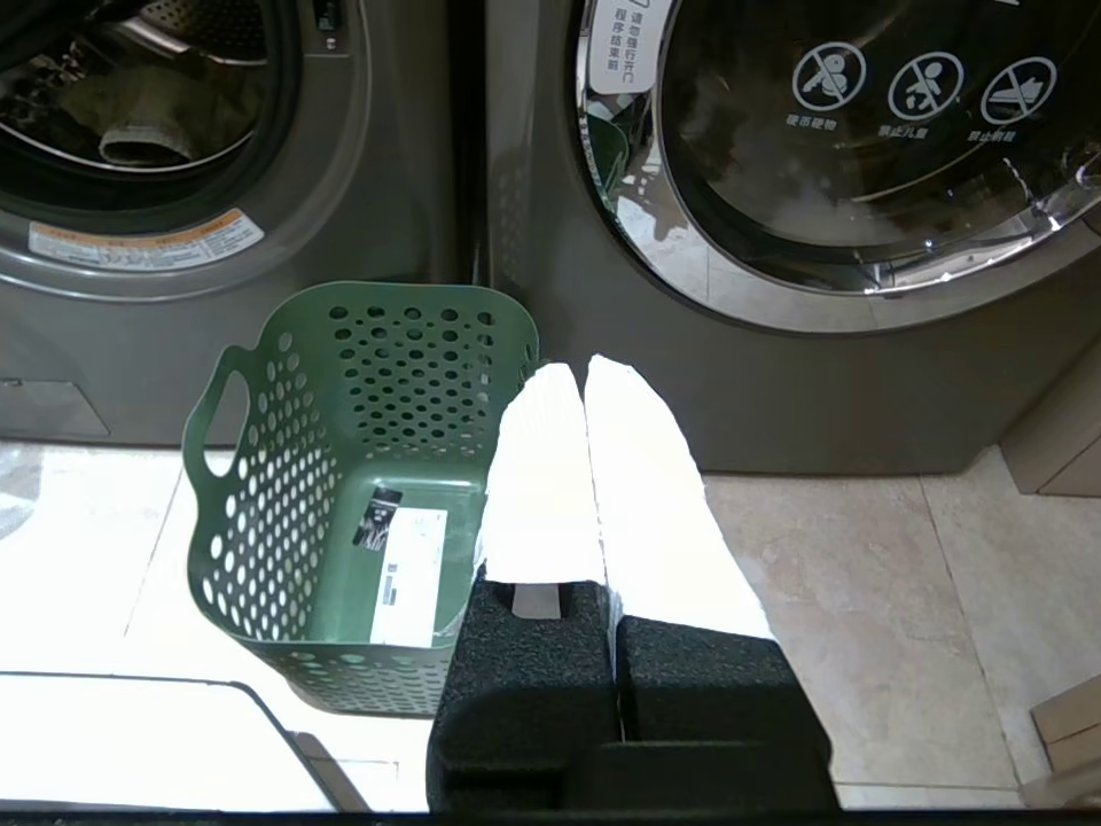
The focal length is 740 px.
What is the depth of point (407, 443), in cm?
96.4
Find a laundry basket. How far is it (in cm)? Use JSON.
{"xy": [333, 481], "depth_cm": 93.7}
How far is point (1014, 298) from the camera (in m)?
0.740
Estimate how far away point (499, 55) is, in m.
0.585
